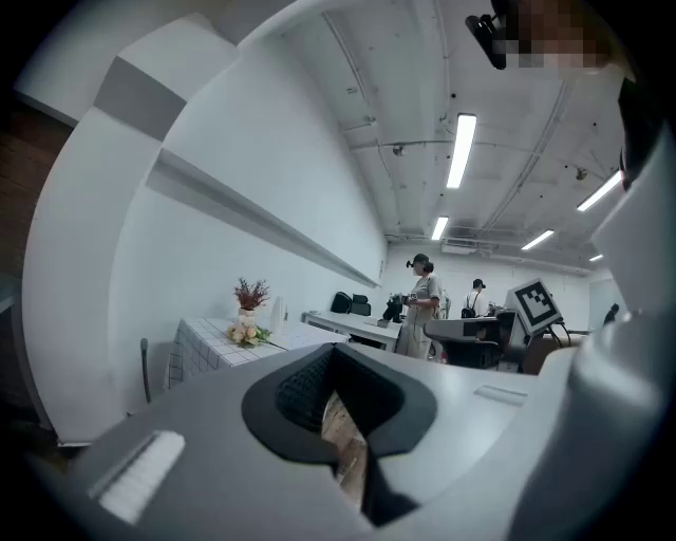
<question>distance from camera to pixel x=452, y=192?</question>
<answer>Around 2.73 meters.</answer>
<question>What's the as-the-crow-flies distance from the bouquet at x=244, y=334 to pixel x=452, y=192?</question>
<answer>Around 4.02 meters.</answer>
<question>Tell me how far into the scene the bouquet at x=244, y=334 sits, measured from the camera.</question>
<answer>It's roughly 0.57 meters from the lens.</answer>
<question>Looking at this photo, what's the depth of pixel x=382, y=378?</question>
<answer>About 0.07 meters.</answer>
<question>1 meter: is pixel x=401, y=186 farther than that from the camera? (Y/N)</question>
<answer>Y</answer>
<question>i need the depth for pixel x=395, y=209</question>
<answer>The camera is 3.43 meters from pixel x=395, y=209.</answer>
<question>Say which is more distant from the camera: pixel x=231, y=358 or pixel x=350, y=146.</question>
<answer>I think pixel x=350, y=146.</answer>
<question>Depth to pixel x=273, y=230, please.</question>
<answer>About 1.24 meters.</answer>
